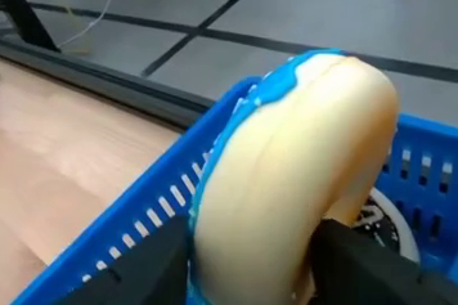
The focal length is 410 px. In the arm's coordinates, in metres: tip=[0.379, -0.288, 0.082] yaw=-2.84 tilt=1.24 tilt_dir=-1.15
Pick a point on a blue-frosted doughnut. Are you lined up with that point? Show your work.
Blue-frosted doughnut: pixel (295, 171)
Going straight down, the gripper lands at: (247, 229)
Gap right in the image ≈ 0.017 m
Gap up in the image ≈ -0.007 m, after correcting for the viewing angle (in raw pixels, the point is above the landing spot)
Image right, in the arm's axes = (cos(yaw), sin(yaw)) = (cos(-2.84), sin(-2.84)) = (-0.955, -0.297)
Image up, in the arm's axes = (-sin(yaw), cos(yaw)) = (0.297, -0.955)
Move = gap right × image right + gap up × image up = 0.017 × (-0.955, -0.297) + (-0.007) × (0.297, -0.955) = (-0.018, 0.002) m
Goal = tip + move = (0.379, -0.288) + (-0.018, 0.002) = (0.361, -0.286) m
Distance to move = √((-0.018)² + 0.002²) = 0.018 m
Lined up (within 0.02 m)? 0.018 < 0.02, so yes
